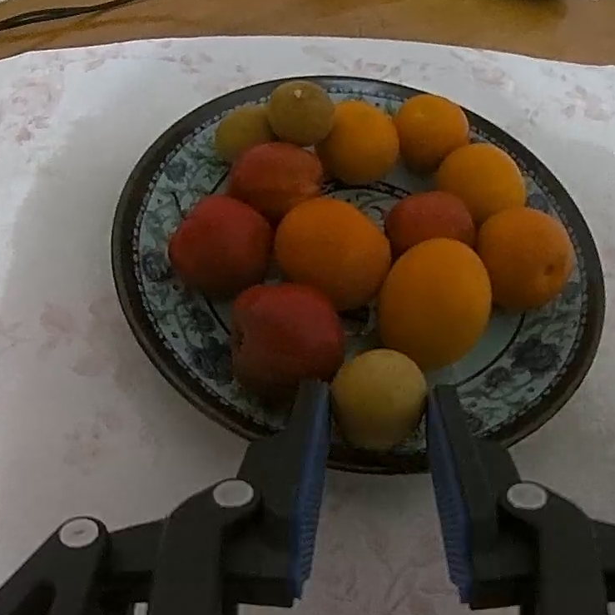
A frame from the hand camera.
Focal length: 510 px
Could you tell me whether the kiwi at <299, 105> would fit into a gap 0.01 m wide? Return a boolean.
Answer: false
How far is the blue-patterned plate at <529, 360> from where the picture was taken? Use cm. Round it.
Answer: about 16 cm
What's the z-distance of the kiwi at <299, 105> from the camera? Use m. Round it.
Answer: about 0.17 m
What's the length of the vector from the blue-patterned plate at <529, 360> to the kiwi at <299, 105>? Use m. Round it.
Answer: about 0.12 m
